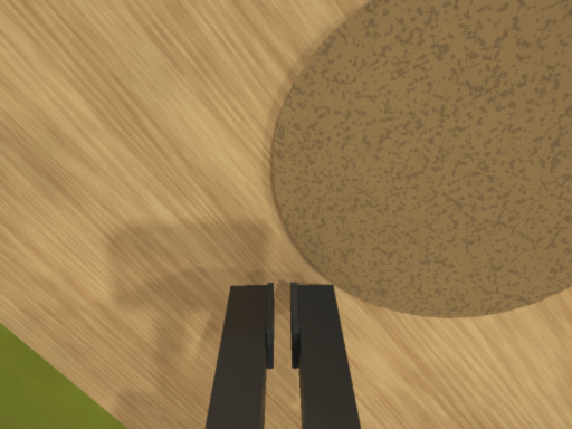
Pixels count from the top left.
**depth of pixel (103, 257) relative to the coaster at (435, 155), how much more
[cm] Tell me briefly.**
The gap is 5.6 centimetres.

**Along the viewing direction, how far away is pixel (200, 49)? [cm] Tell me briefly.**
Roughly 10.2 centimetres from the viewpoint.

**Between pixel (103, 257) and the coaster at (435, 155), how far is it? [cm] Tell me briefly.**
Roughly 13.7 centimetres.

